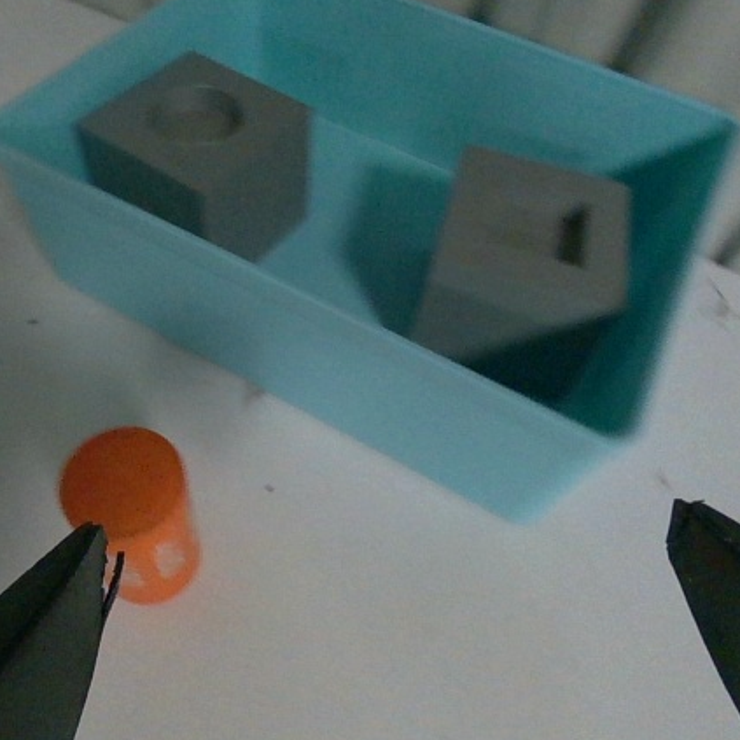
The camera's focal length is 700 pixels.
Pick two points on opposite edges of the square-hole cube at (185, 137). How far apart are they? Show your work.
Actual size ≈ 12.3 cm
Opposite edges: (112, 101), (307, 198)
Size in the image = sqrt((307 - 112)^2 + (198 - 101)^2) = 218 px
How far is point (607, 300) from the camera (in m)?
0.31
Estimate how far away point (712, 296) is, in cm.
43.1
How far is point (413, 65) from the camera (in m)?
0.43
